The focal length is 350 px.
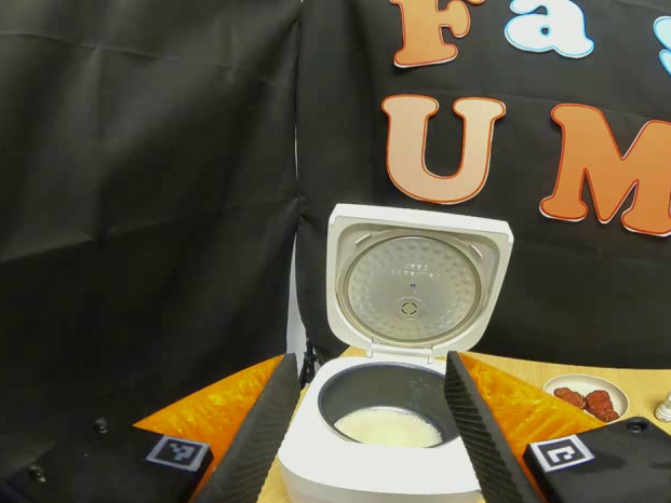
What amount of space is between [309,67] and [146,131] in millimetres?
649

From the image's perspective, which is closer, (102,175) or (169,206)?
(102,175)

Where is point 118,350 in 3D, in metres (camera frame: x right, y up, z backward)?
(-0.462, -0.245, -0.602)

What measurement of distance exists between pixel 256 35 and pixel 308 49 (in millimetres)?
235

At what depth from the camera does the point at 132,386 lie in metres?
0.638

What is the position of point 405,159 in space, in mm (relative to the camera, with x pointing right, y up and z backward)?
(192, 289, -906)

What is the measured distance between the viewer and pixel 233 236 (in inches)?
35.37

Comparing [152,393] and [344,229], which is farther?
[152,393]

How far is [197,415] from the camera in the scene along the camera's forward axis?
9.9cm

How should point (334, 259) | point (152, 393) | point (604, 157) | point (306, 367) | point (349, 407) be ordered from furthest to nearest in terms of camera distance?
point (306, 367)
point (152, 393)
point (604, 157)
point (349, 407)
point (334, 259)

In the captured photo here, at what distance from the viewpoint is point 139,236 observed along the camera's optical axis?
24.59 inches

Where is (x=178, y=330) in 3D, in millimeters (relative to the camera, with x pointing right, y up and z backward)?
(-382, -223, -761)

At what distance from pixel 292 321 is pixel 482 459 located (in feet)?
3.810

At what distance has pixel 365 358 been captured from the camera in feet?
1.702

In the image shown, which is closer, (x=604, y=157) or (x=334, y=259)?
(x=334, y=259)

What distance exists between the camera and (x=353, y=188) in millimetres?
1036

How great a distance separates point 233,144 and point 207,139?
9.4 cm

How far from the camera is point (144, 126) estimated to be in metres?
0.571

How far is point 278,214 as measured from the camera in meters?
1.058

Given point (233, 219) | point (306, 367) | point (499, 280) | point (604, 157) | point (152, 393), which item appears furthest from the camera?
point (306, 367)

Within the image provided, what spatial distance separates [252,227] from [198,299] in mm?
281

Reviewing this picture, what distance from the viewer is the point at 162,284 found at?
70.1cm

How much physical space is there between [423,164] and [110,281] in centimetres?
81.3
